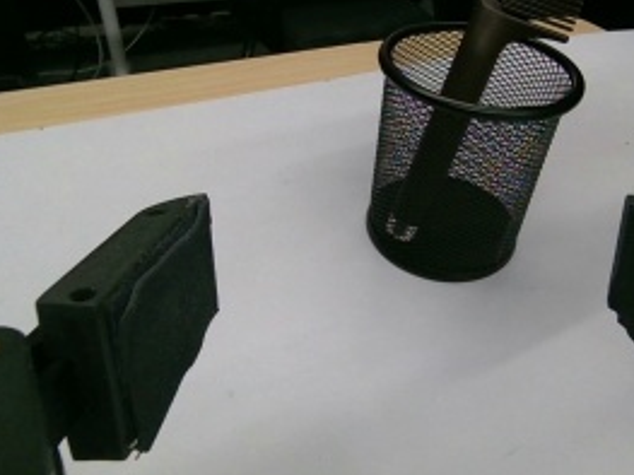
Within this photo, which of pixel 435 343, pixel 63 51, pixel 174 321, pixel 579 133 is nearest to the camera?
pixel 174 321

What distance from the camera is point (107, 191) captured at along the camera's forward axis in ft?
0.998

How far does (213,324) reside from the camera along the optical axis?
0.780 feet

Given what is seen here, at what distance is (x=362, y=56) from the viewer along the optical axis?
49.2 centimetres

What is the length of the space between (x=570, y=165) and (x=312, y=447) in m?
0.254

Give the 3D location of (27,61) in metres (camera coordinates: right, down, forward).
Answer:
(-0.741, -0.456, 1.433)

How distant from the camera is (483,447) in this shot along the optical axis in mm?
196

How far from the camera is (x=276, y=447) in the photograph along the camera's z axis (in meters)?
0.197

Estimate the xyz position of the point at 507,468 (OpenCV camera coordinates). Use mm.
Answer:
(71, 86, 189)

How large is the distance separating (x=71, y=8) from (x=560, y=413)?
1771 mm

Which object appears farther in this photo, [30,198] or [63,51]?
[63,51]

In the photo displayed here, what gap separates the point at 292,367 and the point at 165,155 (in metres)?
0.171

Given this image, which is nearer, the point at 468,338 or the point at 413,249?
the point at 468,338

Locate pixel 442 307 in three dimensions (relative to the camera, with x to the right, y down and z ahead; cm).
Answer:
(6.0, 3.3, 24.6)

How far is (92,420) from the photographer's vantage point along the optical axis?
0.077 meters

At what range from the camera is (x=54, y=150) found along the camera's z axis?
331 mm

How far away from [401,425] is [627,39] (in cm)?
50.3

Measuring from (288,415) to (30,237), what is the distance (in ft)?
0.535

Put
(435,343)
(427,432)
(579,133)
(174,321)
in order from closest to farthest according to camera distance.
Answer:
(174,321)
(427,432)
(435,343)
(579,133)

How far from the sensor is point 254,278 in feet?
0.845

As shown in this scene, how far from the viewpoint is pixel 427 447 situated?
0.643 feet

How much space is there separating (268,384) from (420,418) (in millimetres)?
62

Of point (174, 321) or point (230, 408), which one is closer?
point (174, 321)
